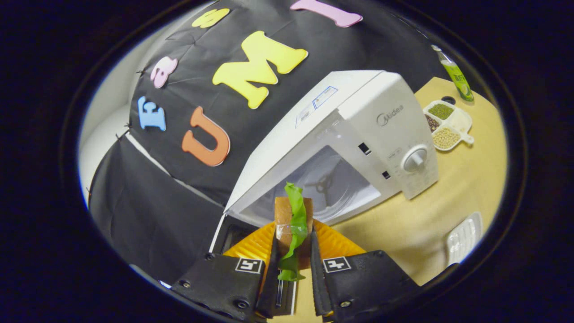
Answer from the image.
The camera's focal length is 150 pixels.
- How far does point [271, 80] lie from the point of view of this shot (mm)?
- 474 mm.
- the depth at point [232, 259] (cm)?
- 6.5 cm.
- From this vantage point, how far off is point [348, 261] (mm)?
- 61 mm.
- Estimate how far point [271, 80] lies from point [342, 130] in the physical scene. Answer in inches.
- 19.1 in.
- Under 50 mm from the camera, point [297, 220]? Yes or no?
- No.
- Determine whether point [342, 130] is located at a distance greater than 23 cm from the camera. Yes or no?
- No.
